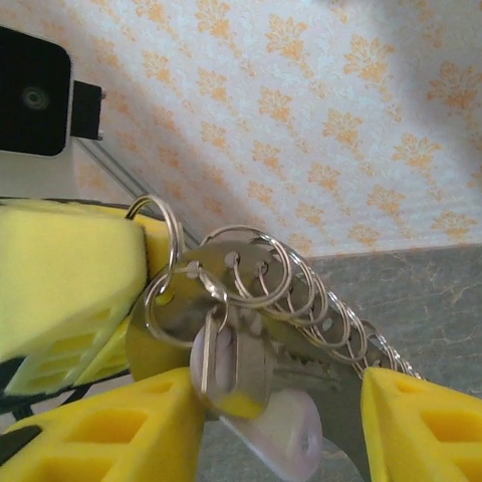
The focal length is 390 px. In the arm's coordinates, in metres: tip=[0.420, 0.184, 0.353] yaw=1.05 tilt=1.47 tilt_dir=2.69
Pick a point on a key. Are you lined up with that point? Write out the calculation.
Key: pixel (287, 437)
Going straight down, the gripper lands at: (284, 385)
Offset right in the image ≈ -0.005 m
Offset up in the image ≈ -0.007 m
Image right, in the arm's axes = (cos(yaw), sin(yaw)) = (cos(1.05), sin(1.05)) = (0.498, 0.867)
Image up, in the arm's axes = (-sin(yaw), cos(yaw)) = (-0.867, 0.498)
Move = offset right × image right + offset up × image up = -0.005 × (0.498, 0.867) + (-0.007) × (-0.867, 0.498) = (0.004, -0.008) m
Target = tip + move = (0.420, 0.184) + (0.004, -0.008) = (0.424, 0.176) m
Distance to move = √(0.004² + (-0.008)²) = 0.009 m
Lined up (within 0.02 m)? 0.009 < 0.02, so yes
